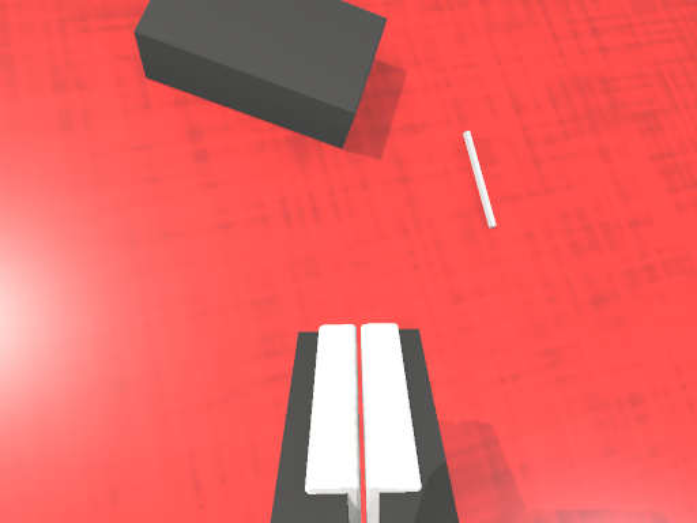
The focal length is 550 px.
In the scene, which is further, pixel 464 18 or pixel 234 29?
pixel 464 18

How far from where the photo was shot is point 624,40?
0.859 ft

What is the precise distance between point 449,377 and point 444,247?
0.162ft

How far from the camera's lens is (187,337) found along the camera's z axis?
18.6 cm

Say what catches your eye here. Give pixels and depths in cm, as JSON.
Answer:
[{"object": "box", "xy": [266, 57], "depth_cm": 19.0}]

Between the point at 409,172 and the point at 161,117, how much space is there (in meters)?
0.10

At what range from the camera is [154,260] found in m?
0.19

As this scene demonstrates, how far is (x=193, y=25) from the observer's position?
18.8 cm

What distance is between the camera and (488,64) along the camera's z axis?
24.2 centimetres

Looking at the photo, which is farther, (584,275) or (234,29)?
(584,275)

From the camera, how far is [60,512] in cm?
16.5

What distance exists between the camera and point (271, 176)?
0.682 ft

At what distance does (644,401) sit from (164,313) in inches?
7.12

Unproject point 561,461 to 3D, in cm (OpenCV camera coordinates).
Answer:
(7.7, 7.2, 19.9)

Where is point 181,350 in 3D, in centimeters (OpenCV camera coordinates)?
(-5.6, 3.0, 18.4)

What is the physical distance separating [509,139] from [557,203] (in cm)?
3.3

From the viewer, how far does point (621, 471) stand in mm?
202

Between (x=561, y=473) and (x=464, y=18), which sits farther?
(x=464, y=18)
